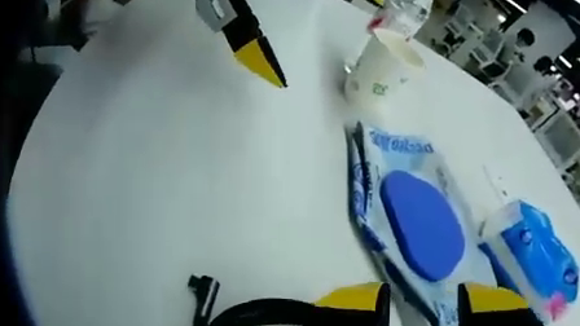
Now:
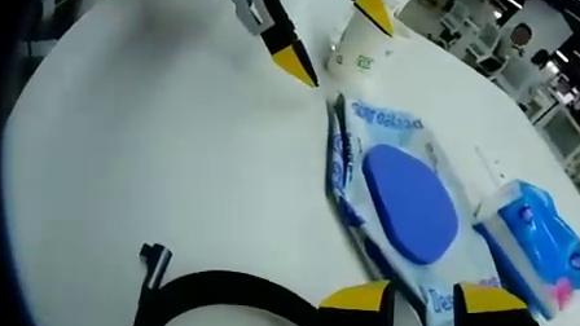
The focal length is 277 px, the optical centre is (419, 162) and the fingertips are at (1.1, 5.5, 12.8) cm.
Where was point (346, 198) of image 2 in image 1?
[368, 224]
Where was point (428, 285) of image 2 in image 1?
[440, 300]
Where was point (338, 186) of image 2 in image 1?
[360, 214]
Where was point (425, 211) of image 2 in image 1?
[435, 232]
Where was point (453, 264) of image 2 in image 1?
[460, 281]
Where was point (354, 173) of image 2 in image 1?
[373, 200]
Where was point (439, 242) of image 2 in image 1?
[448, 260]
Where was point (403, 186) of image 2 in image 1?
[416, 210]
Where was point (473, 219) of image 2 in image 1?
[478, 238]
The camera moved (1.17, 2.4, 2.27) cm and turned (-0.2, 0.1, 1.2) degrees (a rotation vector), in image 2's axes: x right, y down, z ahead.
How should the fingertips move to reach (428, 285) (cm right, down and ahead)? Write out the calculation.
Match in image 1: (440, 300)
Lens distortion: too large to triangulate
Estimated depth ≈ 17.3 cm
Right of the camera ≈ 0.6 cm
Down from the camera ≈ 8.2 cm
From the fingertips = (right, down, depth) - fingertips = (0.6, 8.2, 17.3) - (1.1, 5.5, 12.8) = (-0.5, 2.7, 4.5) cm
Between the fingers? no
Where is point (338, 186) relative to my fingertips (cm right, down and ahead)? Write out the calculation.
Match in image 1: (360, 214)
Lens distortion: small
With the camera's turn undone = (360, 214) rotated by (0.2, -0.1, -1.2) degrees = (361, 214)
Shift in y = 214 - 186 = 28 px
Pixels from centre = 214 - 162 = 52 px
Depth = (focal length · move down - pixels from centre · move ahead) / shift = (277 · 2.4 - 52 · 2.27) / 28 = (664.8 - 118.04) / 28 = 546.76 / 28 = 19.5 cm
Right of the camera ≈ -5.9 cm
Down from the camera ≈ 1.8 cm
From the fingertips = (right, down, depth) - fingertips = (-5.9, 1.8, 19.5) - (1.1, 5.5, 12.8) = (-7.0, -3.7, 6.7) cm
Between the fingers? no
